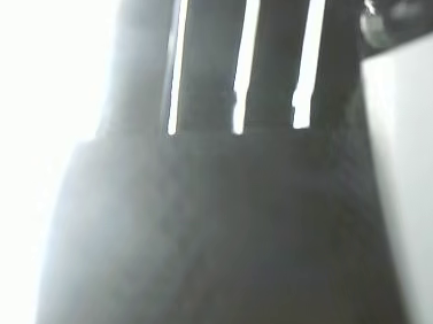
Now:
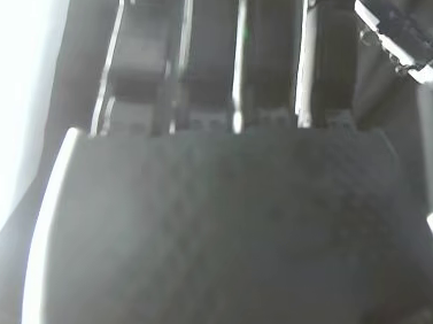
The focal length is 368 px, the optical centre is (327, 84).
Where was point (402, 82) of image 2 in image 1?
out of view
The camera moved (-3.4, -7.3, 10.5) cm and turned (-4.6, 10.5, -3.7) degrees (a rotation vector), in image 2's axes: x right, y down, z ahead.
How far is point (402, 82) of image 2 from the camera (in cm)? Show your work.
In image 1: out of view, so can't triangulate
Estimated depth ≈ 81.7 cm
